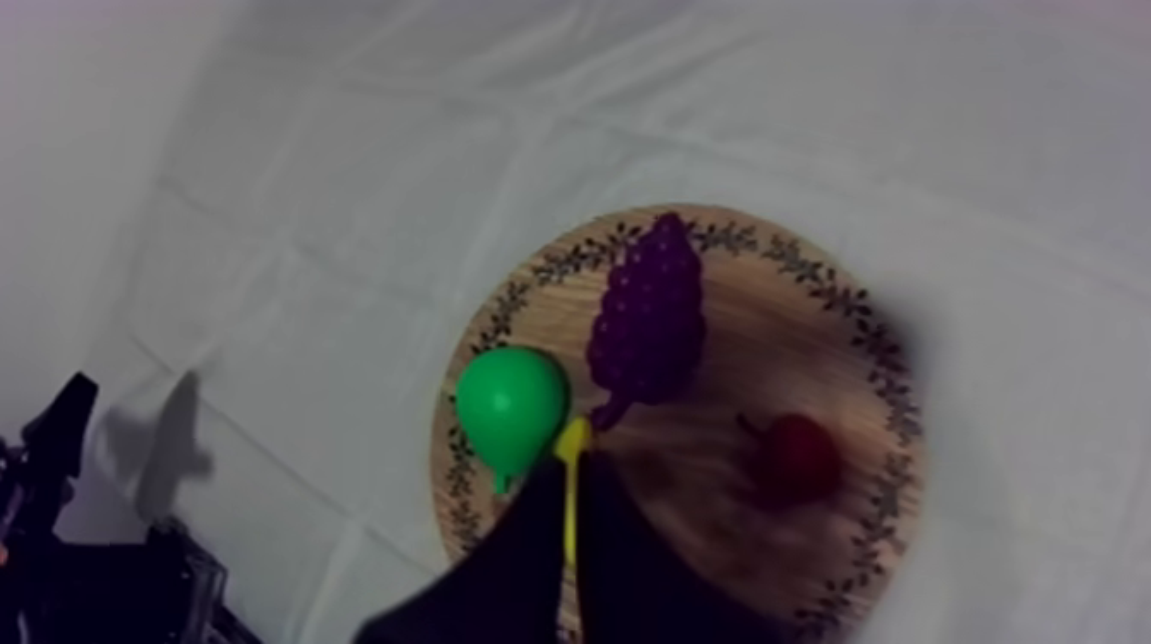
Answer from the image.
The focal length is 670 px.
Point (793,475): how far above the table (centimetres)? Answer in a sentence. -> Relative to the table, the height of point (793,475) is 4.3 centimetres.
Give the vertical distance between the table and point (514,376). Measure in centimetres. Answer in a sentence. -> Point (514,376) is 5.2 centimetres above the table.
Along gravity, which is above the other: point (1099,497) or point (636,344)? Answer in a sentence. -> The one that's higher is point (636,344).
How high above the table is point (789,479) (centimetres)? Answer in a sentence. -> Relative to the table, the height of point (789,479) is 4.2 centimetres.
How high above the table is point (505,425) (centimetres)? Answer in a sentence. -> Point (505,425) is 5.1 centimetres above the table.
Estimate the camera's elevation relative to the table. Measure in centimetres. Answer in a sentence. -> The lens's height over the table is 39.9 centimetres.
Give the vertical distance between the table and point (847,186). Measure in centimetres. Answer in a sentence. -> Measured up from the table, point (847,186) is at 0.0 centimetres.
